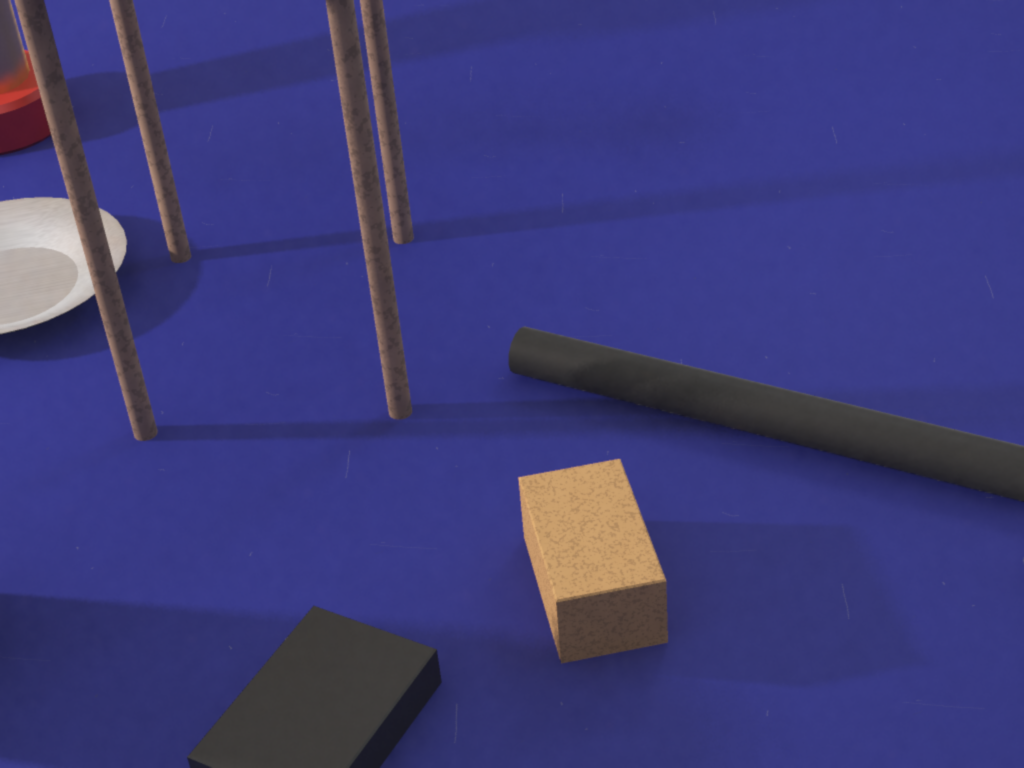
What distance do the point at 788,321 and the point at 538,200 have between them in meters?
0.189

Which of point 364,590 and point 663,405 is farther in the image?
point 663,405

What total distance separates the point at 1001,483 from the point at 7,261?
1.902 feet

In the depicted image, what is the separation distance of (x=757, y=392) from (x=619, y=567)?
0.148 meters

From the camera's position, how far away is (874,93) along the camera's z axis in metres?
1.097

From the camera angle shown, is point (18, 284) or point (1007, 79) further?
point (1007, 79)

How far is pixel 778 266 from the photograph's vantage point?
37.55 inches

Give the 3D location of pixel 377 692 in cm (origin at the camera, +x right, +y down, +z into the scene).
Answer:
(-5.5, 12.6, 70.0)

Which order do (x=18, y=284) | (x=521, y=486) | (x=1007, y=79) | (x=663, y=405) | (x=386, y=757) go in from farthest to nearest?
(x=1007, y=79) → (x=18, y=284) → (x=663, y=405) → (x=521, y=486) → (x=386, y=757)

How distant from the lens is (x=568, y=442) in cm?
84.9

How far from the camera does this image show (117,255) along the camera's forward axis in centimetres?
98.0

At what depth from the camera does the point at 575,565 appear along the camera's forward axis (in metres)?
0.725

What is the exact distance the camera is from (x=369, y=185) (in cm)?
78.7

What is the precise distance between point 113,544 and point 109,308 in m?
0.113

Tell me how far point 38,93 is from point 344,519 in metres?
0.450

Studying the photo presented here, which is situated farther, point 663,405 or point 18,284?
point 18,284

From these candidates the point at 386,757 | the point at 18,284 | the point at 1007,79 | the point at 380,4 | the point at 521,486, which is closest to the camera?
the point at 386,757

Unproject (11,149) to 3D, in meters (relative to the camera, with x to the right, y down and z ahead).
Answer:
(-0.325, -0.152, 1.114)

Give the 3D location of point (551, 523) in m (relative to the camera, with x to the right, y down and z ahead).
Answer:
(0.017, 0.061, 0.747)

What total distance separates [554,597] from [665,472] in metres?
0.134

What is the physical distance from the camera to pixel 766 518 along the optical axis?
0.795 meters

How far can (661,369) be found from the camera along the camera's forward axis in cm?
84.8

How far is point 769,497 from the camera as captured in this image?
0.806 m
